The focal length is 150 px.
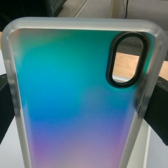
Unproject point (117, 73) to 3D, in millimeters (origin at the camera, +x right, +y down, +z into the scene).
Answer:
(86, -28, 405)

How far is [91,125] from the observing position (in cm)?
9.0

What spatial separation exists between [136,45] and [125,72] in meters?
1.14

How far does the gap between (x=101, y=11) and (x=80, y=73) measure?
1.92 m

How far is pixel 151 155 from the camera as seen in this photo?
26.6cm

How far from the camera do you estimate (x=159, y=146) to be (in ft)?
0.90

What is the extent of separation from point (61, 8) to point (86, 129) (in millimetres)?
2044

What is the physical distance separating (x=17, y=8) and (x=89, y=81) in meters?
1.51

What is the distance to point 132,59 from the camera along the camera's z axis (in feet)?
1.42

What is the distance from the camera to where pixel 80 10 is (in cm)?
183.7

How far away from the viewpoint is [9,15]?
1.36 meters

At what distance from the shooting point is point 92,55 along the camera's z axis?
2.79 inches

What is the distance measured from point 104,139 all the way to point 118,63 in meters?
0.35

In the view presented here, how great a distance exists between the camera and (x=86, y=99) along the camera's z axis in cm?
8.1

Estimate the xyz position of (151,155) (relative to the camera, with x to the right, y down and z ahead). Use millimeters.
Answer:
(110, 118, 265)

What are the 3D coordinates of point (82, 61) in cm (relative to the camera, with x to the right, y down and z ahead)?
(-0.1, -1.1, 7.2)

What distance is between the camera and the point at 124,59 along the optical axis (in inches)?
17.03

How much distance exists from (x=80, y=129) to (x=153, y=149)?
0.23 metres

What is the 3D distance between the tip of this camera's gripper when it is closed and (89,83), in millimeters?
38
